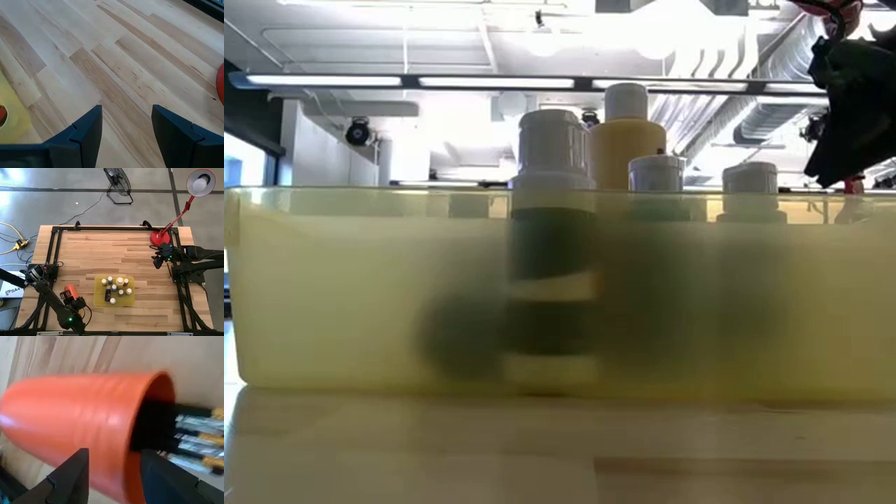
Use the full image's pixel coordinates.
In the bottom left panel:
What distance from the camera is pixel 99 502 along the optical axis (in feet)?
0.770

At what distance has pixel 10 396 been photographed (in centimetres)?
16.7

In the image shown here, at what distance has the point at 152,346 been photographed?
0.173 m

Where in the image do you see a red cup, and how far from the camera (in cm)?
(75, 418), 12.6 cm

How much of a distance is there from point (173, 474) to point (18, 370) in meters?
0.204

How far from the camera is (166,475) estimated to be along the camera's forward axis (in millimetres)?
77

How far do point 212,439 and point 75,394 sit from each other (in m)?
0.100

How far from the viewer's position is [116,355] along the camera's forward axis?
185mm

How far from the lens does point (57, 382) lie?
0.153 meters

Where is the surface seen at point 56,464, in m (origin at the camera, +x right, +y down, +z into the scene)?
(-0.036, 0.029, 0.147)

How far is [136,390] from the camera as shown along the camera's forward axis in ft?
0.377

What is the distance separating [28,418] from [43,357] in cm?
8.7

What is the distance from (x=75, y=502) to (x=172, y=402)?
4.64 inches

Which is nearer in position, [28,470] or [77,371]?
[77,371]

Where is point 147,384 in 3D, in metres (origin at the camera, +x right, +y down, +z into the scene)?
(0.017, -0.018, 0.116)

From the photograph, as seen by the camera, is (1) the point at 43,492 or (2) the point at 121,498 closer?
(1) the point at 43,492

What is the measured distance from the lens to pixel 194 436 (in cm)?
17.0

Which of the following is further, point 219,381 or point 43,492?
point 219,381
